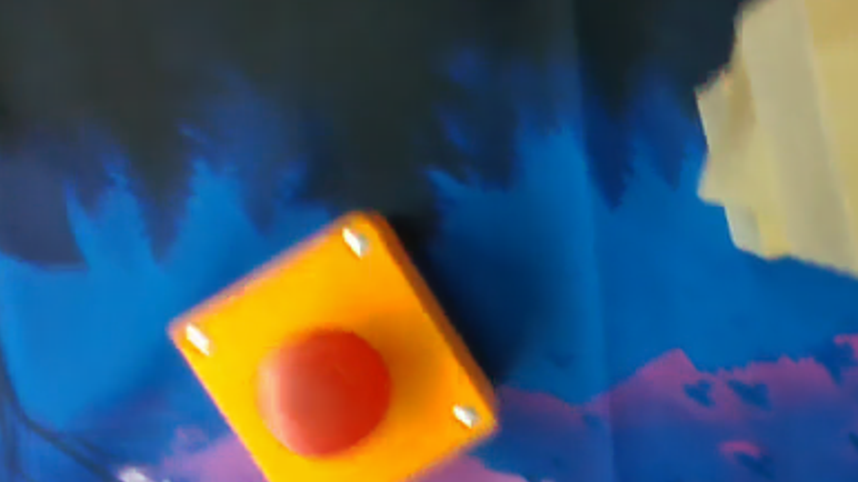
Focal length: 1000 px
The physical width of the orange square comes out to 7.5 centimeters.
